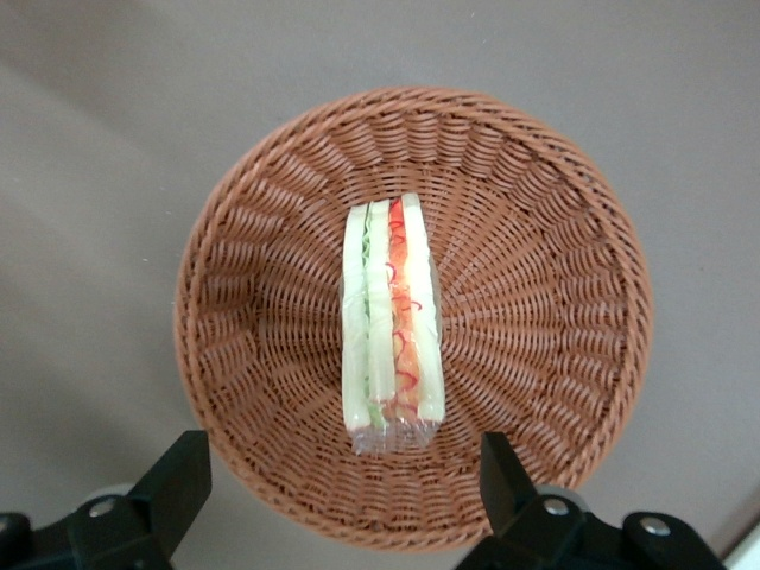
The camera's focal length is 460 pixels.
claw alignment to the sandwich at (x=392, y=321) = Right: 1.7 cm, up: 2.4 cm.
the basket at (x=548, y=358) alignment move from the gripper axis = Right: 13.0 cm, down: 2.2 cm.
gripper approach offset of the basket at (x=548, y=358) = 16.0 cm.
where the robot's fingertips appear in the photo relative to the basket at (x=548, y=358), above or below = Below.
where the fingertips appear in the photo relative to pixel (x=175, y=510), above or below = Above.
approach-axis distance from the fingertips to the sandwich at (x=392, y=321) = 7.8 cm.
